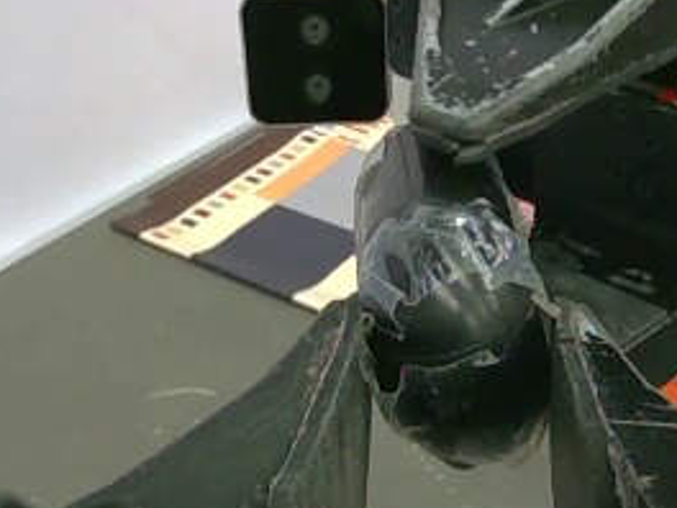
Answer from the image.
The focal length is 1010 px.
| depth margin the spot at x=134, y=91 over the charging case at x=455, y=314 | 69.0 cm |
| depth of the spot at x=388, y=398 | 13.6 cm |
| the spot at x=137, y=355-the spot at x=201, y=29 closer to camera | The spot at x=137, y=355 |
